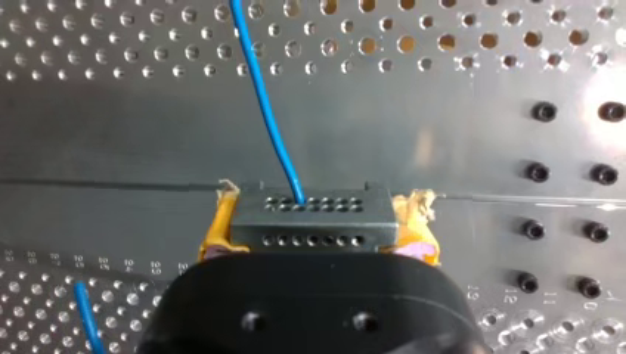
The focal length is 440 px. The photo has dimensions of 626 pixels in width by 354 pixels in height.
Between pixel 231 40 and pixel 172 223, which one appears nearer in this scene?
pixel 231 40

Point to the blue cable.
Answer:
(267, 111)

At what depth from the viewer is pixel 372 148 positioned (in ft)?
0.80

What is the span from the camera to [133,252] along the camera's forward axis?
0.30m

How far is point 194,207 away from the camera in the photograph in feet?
0.92

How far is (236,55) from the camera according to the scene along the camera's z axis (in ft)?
0.82

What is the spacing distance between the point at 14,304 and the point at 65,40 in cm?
20.4

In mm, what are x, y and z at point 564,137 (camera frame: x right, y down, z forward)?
(126, -22, 222)

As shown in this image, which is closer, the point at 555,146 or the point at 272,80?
the point at 555,146

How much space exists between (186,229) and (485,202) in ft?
0.59

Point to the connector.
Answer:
(315, 214)

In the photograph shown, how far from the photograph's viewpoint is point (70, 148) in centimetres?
29.0

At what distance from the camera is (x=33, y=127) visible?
29.3 cm

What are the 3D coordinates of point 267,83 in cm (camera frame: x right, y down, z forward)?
(-2.5, -5.6, 25.0)

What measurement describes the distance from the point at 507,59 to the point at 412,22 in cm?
5.0

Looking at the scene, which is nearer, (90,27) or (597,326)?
(597,326)

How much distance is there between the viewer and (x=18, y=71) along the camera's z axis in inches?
11.25

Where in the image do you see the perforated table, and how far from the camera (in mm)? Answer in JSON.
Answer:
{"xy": [459, 89], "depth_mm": 228}

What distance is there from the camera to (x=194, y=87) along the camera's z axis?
0.26m
